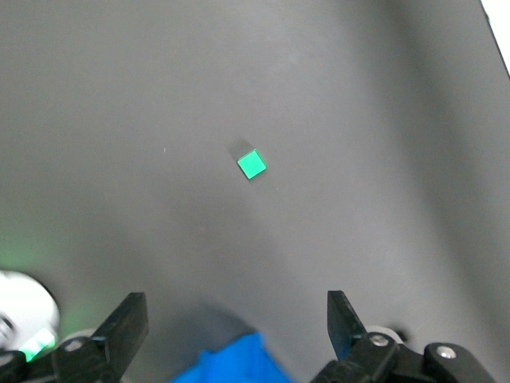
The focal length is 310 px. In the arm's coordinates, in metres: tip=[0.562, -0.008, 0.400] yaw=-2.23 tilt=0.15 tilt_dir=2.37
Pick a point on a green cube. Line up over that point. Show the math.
Green cube: at (252, 165)
Spot straight below the gripper: (255, 176)
Gap right in the picture ≈ -0.005 m
Gap up in the picture ≈ 0.020 m
Picture right, in the arm's axes = (cos(yaw), sin(yaw)) = (cos(-2.23), sin(-2.23)) = (-0.612, -0.790)
Picture up, in the arm's axes = (-sin(yaw), cos(yaw)) = (0.790, -0.612)
Move = gap right * picture right + gap up * picture up = -0.005 * (-0.612, -0.790) + 0.020 * (0.790, -0.612) = (0.019, -0.008) m
Target = tip + move = (0.562, -0.008) + (0.019, -0.008) = (0.581, -0.016) m
Length of the move = sqrt(0.019^2 + (-0.008)^2) = 0.021 m
Lined up before the move (within 0.02 m)? 0.021 >= 0.02, so no
